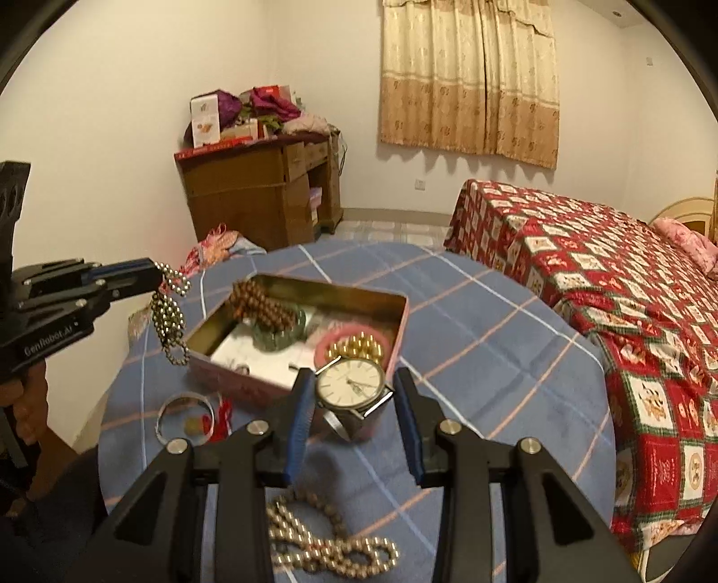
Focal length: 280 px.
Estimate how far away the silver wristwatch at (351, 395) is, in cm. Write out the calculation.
Physical span ≈ 3.0 cm
Edge pixels: (323, 409), (385, 379)
Apparent span = √((385 - 323)² + (409 - 379)²) = 69 px
Depth = focal length · physical span / apparent span = 280 · 3.0 / 69 = 12.2 cm
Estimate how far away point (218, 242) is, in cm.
112.1
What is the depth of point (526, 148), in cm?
158.8
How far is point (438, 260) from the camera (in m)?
0.43
